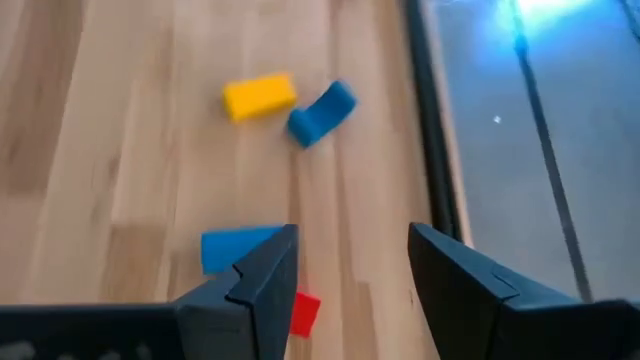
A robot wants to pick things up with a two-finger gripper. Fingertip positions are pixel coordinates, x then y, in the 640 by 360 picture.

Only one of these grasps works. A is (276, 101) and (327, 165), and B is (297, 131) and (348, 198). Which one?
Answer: A

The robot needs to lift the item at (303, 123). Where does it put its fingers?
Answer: [[279, 115], [319, 154]]

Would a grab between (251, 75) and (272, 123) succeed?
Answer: Yes

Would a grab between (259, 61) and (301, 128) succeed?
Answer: No

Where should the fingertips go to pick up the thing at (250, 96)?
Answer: [[248, 77], [269, 123]]

